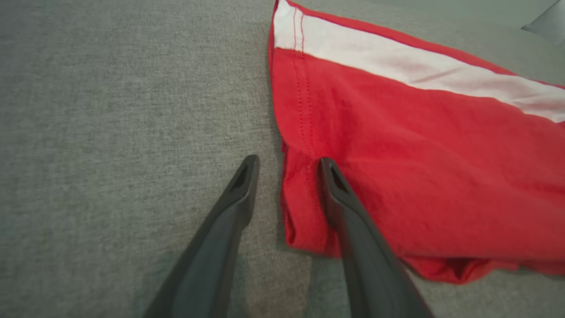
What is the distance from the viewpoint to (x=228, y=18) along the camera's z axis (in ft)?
0.522
